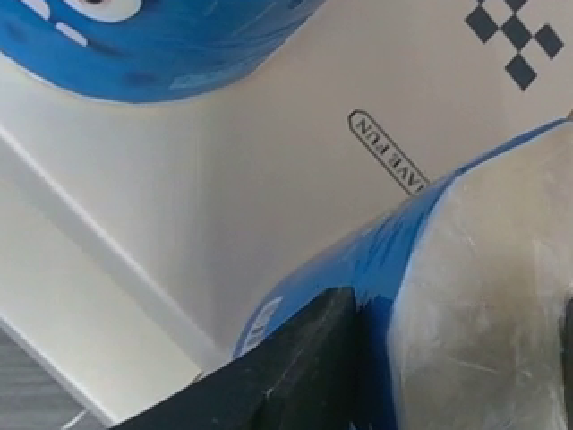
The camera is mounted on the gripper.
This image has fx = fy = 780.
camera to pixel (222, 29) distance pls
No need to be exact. Around 191 millimeters.
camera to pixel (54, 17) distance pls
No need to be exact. Around 193 millimeters.
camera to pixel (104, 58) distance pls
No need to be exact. Around 204 millimeters.
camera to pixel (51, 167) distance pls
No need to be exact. Around 220 millimeters.
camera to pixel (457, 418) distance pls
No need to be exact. Around 134 millimeters.
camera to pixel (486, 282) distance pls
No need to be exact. Around 135 millimeters.
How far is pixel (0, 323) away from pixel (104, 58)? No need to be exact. Around 243 millimeters.
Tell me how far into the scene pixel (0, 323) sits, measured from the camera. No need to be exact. Around 411 millimeters.
